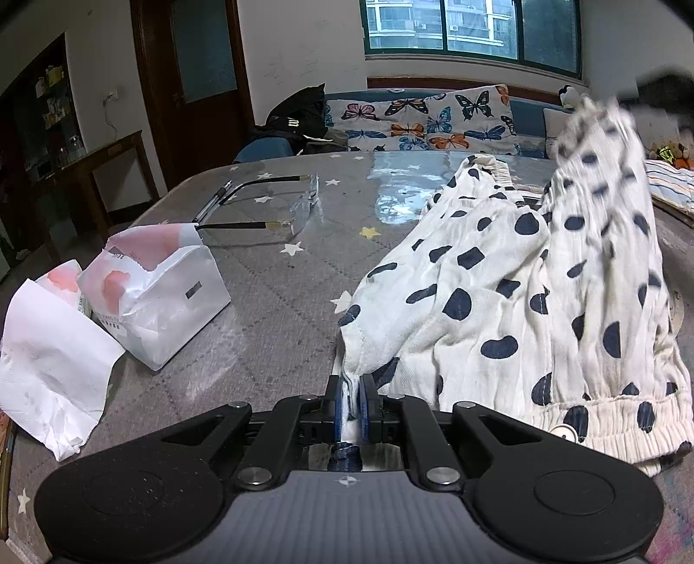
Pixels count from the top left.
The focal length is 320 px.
Measure how far the surface at [109, 215] and the surface at [314, 219] are from each other.
Answer:
3.142 meters
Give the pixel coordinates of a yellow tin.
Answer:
yellow tin not visible
Looking at this photo, what's the depth of the surface at [189, 388]?
Answer:
0.179 meters
Find the depth of the grey star-patterned table at [270, 303].
Answer:
0.234 meters
